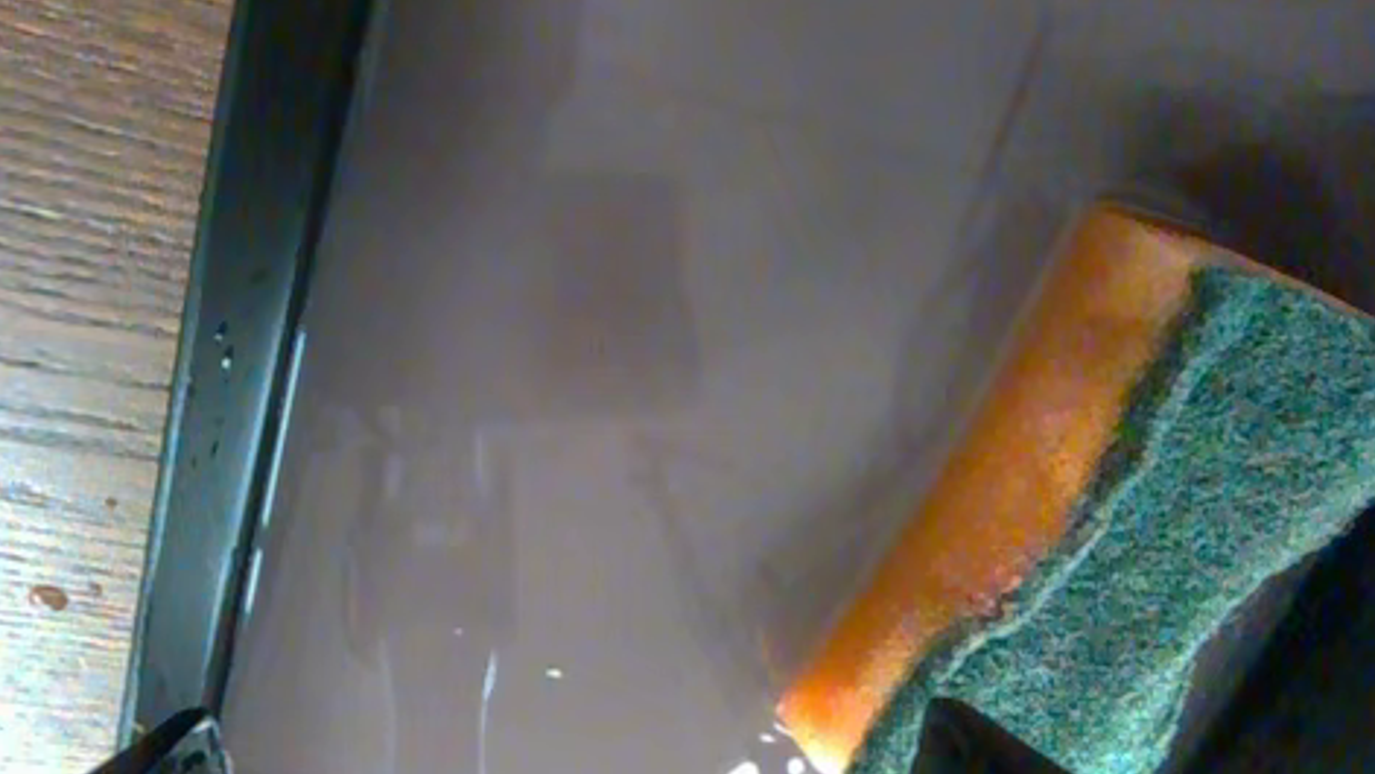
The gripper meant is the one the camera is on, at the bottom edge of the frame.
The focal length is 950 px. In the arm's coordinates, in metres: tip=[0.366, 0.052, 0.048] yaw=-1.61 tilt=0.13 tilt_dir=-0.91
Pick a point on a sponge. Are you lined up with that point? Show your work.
Sponge: at (1207, 407)
Going straight down, the gripper lands at: (538, 519)
Offset right in the image ≈ 0.085 m
Offset up in the image ≈ 0.024 m
Image right, in the arm's axes = (cos(yaw), sin(yaw)) = (cos(-1.61), sin(-1.61)) = (-0.039, -0.999)
Image up, in the arm's axes = (-sin(yaw), cos(yaw)) = (0.999, -0.039)
Move = offset right · image right + offset up · image up = 0.085 · (-0.039, -0.999) + 0.024 · (0.999, -0.039) = (0.021, -0.086) m
Target = tip + move = (0.366, 0.052) + (0.021, -0.086) = (0.387, -0.034) m
Length of the move = √(0.021² + (-0.086)²) = 0.089 m
Lined up (within 0.02 m)? 0.089 ≥ 0.02, so no
